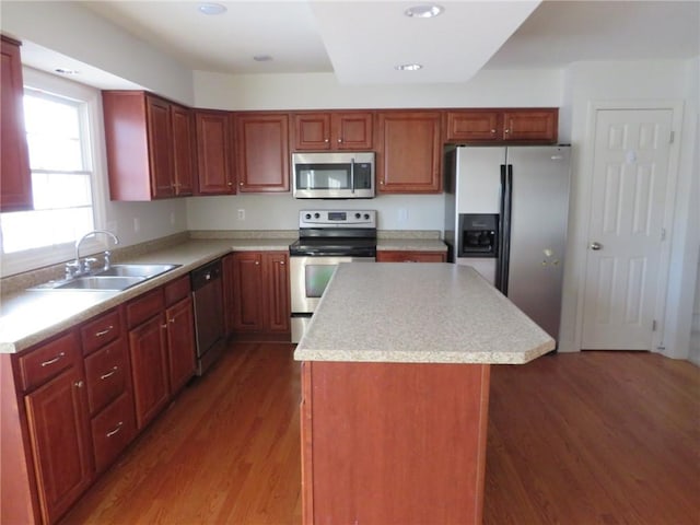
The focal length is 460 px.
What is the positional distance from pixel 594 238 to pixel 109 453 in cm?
377

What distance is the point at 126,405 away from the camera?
2402 millimetres

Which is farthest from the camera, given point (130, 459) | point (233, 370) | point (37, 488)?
point (233, 370)

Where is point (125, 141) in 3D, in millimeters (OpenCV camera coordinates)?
(-1566, -842, 3213)

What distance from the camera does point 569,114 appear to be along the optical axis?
3828 millimetres

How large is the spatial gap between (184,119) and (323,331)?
9.57ft

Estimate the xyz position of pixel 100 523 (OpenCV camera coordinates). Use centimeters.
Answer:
(-107, 112, 198)

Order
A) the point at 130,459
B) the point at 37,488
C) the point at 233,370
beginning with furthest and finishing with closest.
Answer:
the point at 233,370 → the point at 130,459 → the point at 37,488

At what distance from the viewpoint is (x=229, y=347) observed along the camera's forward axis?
4.13m

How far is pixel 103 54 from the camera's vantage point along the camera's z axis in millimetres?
2637

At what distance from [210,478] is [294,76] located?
330 centimetres

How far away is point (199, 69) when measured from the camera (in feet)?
13.0

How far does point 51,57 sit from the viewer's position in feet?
7.70

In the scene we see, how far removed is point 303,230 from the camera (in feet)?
14.7

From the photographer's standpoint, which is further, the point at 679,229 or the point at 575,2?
the point at 679,229

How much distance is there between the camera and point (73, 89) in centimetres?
288

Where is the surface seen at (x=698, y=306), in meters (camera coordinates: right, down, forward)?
(2.83, 0.36, 3.74)

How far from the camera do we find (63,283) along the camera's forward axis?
8.55ft

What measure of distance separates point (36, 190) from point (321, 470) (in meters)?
2.30

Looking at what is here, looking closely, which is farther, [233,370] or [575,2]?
[233,370]

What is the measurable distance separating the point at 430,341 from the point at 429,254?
7.92 ft

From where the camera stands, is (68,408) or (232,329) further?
(232,329)

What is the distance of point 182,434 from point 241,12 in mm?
2426
